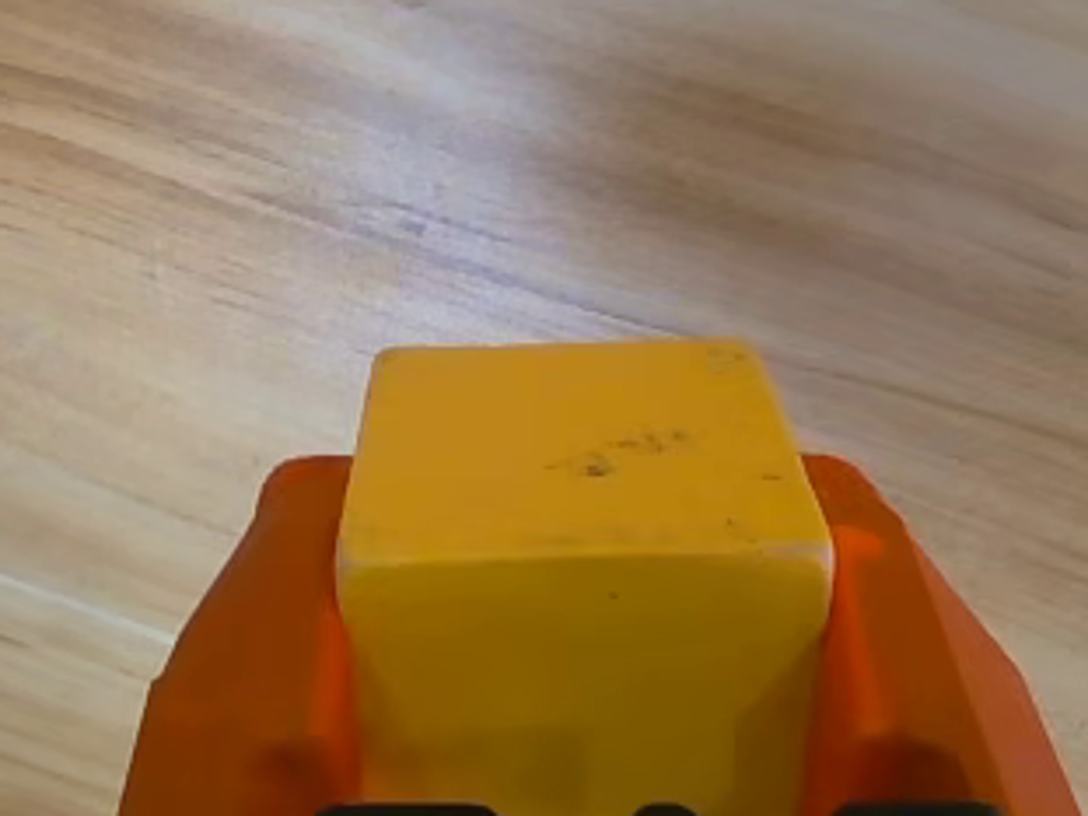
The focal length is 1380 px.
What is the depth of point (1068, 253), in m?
0.236
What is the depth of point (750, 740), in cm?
12.3
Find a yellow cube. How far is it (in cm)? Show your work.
Location: (585, 537)
Endpoints: (340, 599), (827, 590)
Size in pixels = sqrt((827 - 340)^2 + (599 - 590)^2) = 487 px
Real size: about 4.1 cm
Distance = focal length * real size / size in pixels = 1380 * 4.1 / 487 = 11.6 cm
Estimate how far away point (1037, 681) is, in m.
0.266
